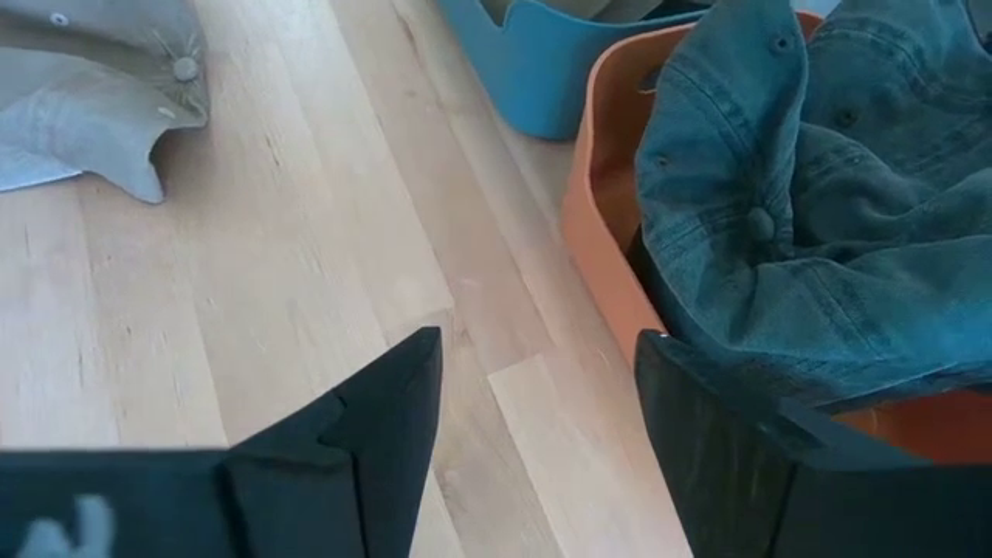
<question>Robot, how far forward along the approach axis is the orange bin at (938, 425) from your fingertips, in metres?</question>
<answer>0.150</answer>
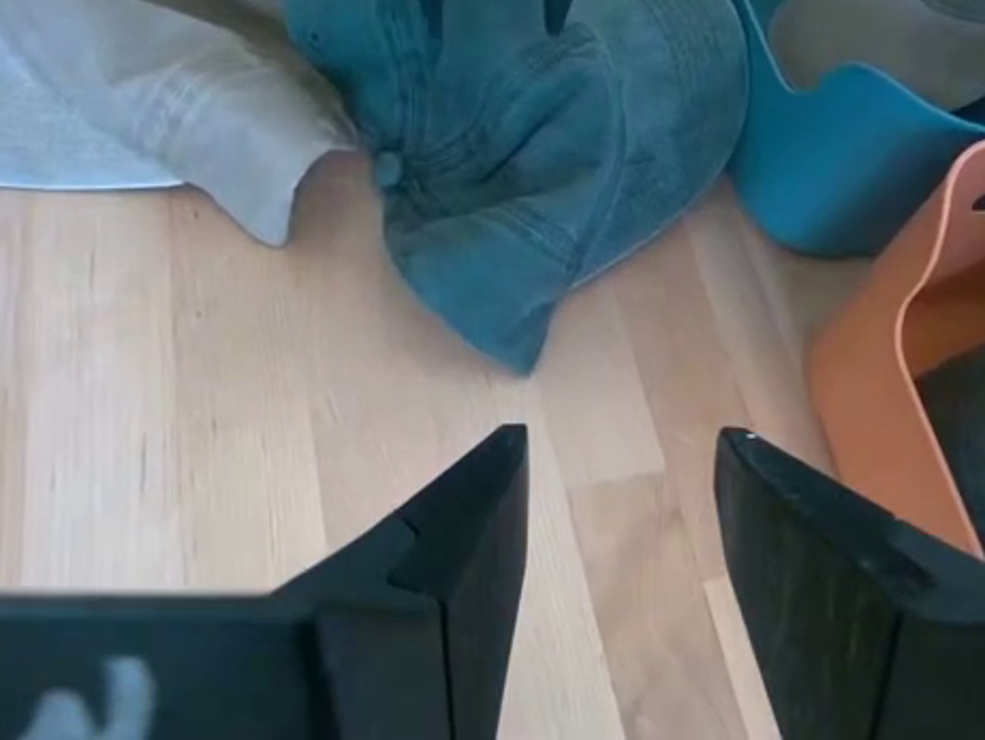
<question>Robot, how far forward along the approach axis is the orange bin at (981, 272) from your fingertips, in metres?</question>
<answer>0.247</answer>
